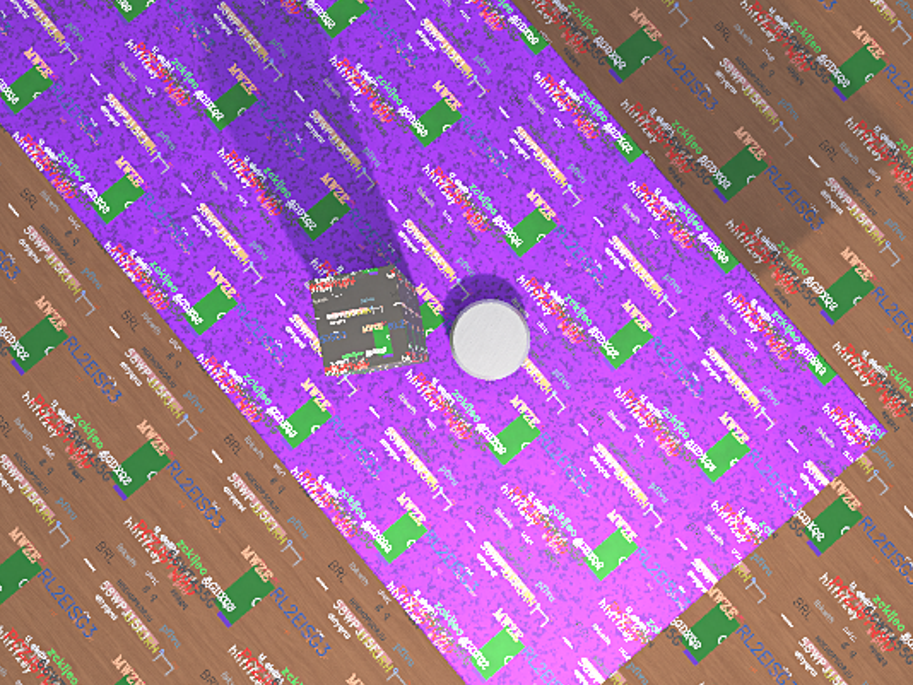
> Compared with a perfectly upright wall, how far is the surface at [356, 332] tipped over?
90°
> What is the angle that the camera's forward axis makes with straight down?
3°
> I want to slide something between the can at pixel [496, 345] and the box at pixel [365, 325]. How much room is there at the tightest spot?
2.6 cm
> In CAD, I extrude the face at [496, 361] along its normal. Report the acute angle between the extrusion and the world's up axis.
0°
